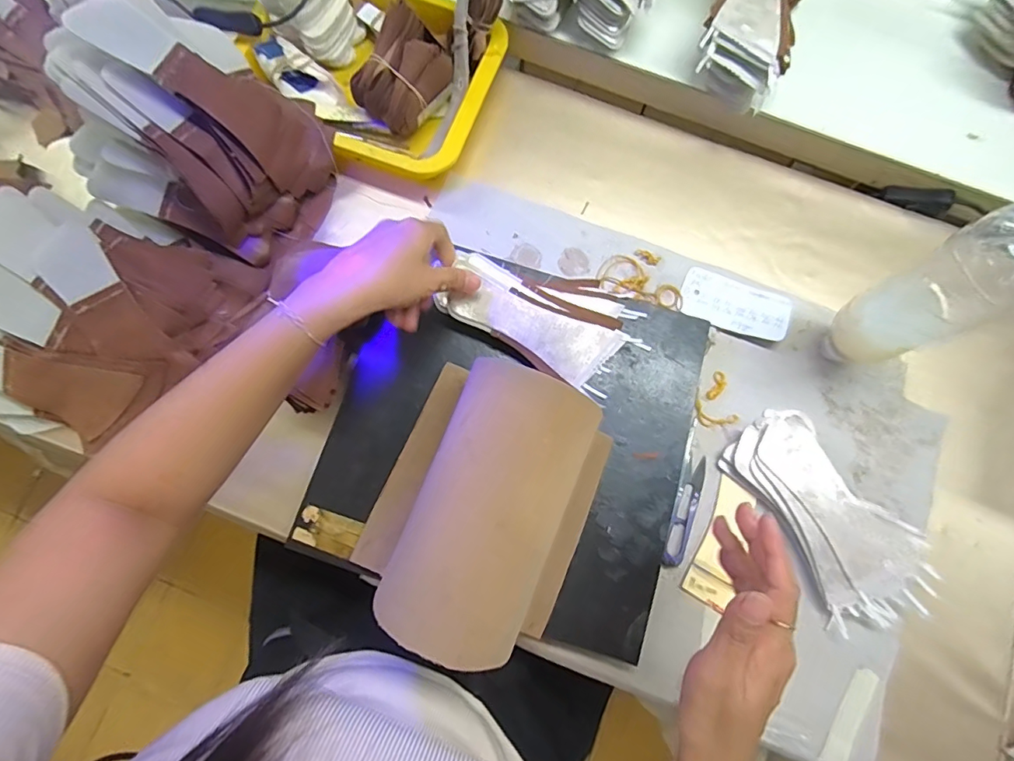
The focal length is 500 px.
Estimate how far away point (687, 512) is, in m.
0.442
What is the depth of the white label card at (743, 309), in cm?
48.1
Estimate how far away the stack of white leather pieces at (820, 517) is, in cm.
43.6
